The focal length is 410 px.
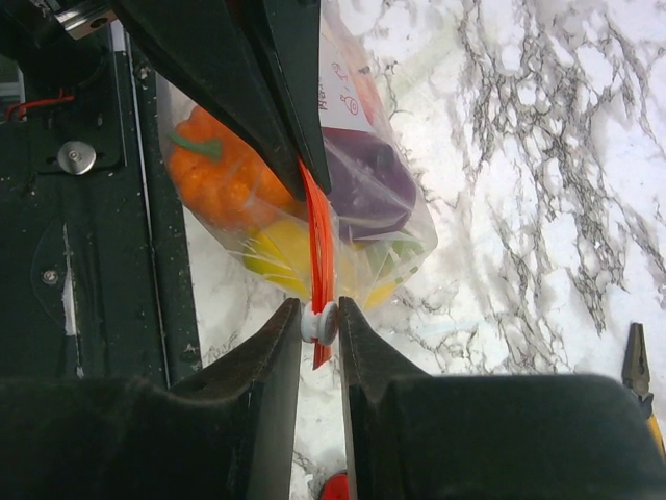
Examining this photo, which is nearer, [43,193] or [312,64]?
[312,64]

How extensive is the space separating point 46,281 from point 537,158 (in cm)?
46.7

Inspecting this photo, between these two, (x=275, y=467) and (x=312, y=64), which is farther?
(x=312, y=64)

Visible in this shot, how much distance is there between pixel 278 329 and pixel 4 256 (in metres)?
0.329

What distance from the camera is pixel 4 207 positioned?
328 mm

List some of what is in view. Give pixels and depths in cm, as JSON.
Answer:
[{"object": "bag", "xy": [401, 224], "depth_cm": 24.5}, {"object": "white slider", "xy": [319, 327], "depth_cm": 13.9}, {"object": "food", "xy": [213, 172], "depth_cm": 21.7}]

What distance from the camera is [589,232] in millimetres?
417

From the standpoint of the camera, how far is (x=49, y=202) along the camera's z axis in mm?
334

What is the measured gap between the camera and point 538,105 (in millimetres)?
430

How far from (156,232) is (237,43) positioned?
0.284 metres

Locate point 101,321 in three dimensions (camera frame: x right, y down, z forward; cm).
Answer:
(-19.0, 5.6, 32.9)

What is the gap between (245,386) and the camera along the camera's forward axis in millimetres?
71

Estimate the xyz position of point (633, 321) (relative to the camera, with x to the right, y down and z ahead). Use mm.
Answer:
(301, 70, 409)

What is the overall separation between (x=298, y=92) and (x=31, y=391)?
0.345ft

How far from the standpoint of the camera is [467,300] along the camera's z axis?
0.383 metres

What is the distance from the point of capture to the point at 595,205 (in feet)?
1.387

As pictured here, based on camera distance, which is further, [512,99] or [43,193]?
[512,99]

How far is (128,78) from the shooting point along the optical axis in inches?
14.34
